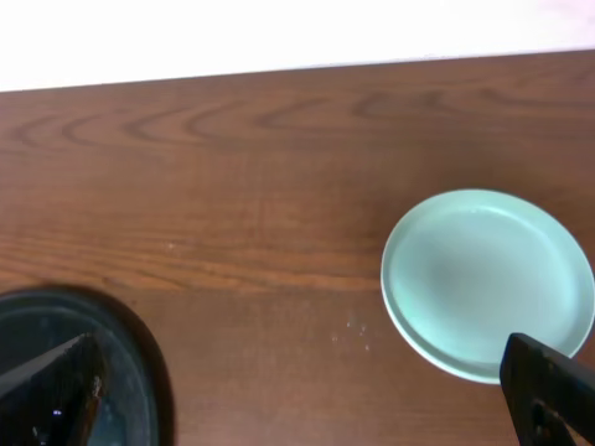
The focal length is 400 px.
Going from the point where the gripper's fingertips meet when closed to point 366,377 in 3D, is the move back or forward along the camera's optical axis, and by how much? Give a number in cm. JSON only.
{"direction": "forward", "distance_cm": 27.9}

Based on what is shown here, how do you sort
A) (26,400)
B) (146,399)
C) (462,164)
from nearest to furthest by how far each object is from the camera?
(26,400) → (146,399) → (462,164)

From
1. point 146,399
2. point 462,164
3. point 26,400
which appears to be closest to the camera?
point 26,400

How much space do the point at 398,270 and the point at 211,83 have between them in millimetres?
399

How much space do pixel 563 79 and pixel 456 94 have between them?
5.31 inches

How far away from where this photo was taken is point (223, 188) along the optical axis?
50.6 centimetres

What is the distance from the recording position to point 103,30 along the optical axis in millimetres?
557

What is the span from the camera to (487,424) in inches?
13.41

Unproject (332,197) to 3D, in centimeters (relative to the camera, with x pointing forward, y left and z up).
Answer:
(47.6, -4.2, 3.0)

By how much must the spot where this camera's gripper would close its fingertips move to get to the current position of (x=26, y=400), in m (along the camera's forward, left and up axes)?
(-0.025, 0.047, 0.003)

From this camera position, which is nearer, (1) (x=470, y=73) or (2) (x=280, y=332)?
(2) (x=280, y=332)

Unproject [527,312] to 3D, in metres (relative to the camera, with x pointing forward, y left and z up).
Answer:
(0.374, -0.215, -0.084)

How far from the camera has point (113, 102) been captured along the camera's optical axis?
24.33 inches

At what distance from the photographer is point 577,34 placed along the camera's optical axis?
0.513 meters

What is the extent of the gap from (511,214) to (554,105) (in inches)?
7.41

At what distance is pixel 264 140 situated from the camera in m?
0.535

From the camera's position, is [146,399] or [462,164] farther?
[462,164]

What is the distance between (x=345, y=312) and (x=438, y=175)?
19.8 centimetres

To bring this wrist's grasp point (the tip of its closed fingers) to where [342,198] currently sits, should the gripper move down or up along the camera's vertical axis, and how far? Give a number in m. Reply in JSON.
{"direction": "up", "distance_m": 0.063}

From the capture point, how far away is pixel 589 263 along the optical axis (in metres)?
0.395

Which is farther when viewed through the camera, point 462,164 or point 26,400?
point 462,164

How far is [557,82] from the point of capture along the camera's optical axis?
51.2 centimetres

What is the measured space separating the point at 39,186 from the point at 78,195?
7.0cm

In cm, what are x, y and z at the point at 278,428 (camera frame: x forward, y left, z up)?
(36.4, 1.7, -18.6)

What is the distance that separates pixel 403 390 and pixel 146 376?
24.5cm

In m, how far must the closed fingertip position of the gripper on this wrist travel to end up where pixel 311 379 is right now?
0.307

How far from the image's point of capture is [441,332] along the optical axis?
0.377 metres
